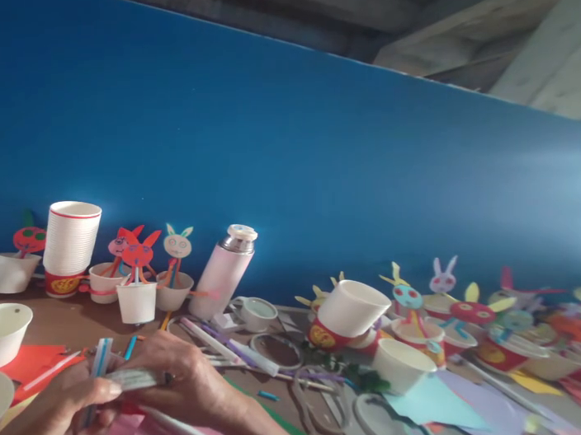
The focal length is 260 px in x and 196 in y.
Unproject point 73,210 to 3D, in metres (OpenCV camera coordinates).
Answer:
(-0.313, -0.012, 0.304)

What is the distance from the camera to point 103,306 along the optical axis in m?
0.373

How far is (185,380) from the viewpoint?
21.7cm

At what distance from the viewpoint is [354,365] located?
0.505 meters

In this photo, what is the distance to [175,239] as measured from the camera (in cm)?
42.6

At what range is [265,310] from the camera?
51.1cm

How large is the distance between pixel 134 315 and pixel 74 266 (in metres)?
0.143

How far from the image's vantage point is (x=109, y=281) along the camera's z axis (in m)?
0.367

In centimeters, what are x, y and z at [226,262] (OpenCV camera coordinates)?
(-10.0, 9.9, 41.8)

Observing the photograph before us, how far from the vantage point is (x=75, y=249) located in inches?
12.39

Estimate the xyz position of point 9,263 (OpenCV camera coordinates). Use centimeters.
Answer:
(-42.1, 10.2, 28.0)

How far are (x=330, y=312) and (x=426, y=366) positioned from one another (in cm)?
14.4

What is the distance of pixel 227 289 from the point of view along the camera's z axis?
17.41 inches

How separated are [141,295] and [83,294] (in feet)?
0.427

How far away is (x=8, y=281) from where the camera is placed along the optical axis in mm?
281

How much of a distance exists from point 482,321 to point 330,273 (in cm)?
26.0
